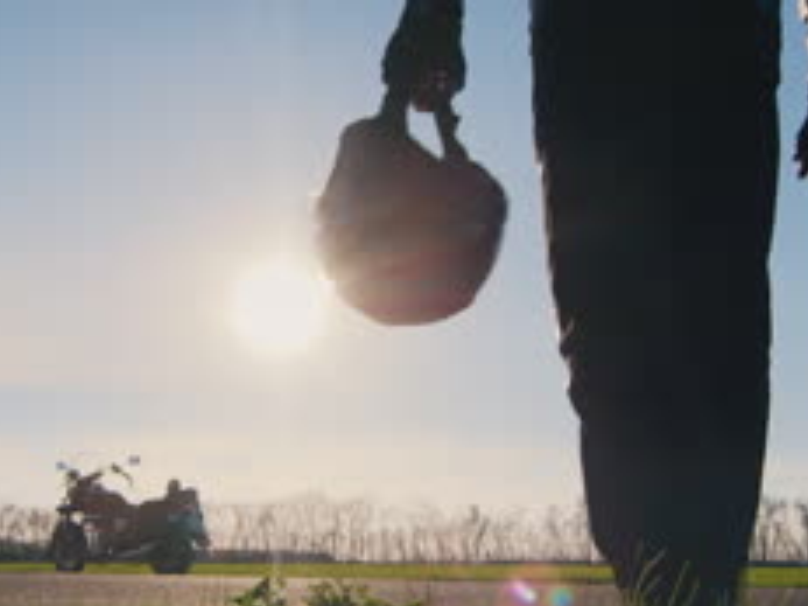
How far into the scene is the motorcycle helmet, counting from the camera? Answer: Approx. 5.6 feet.
Give me the depth of the spot at (631,8). Answer: Approx. 5.4 feet.
How far is the spot at (673,225) from me, looking through this camera? Answer: Approx. 5.4 feet.
distance camera the spot at (617,306) Answer: Approx. 5.5 feet.
